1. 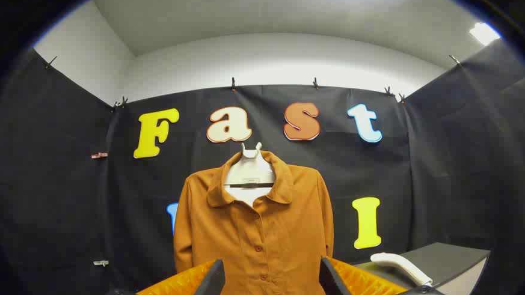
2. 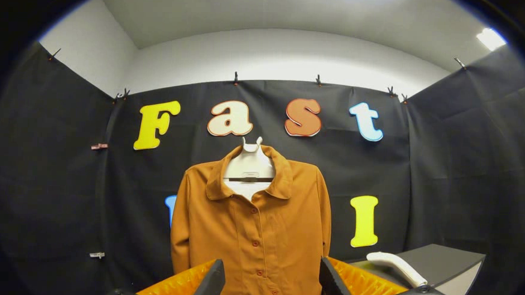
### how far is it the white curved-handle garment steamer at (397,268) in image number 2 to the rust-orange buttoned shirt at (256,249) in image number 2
40.1 cm.

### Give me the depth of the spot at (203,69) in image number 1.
132.6 cm.

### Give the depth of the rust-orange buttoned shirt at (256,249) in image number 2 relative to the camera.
42.7 cm.

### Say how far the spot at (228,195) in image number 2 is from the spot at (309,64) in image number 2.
124.0 cm.

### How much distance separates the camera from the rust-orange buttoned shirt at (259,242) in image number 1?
43.3 cm.

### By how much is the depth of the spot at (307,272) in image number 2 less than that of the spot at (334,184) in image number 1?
54.7 cm.

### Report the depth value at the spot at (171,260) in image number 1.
75.2 cm.

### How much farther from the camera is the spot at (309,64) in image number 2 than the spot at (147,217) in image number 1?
46.6 cm.

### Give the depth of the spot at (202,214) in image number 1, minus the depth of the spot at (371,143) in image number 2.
-55.7 cm.

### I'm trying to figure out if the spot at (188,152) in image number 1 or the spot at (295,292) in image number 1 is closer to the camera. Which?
The spot at (295,292) in image number 1.

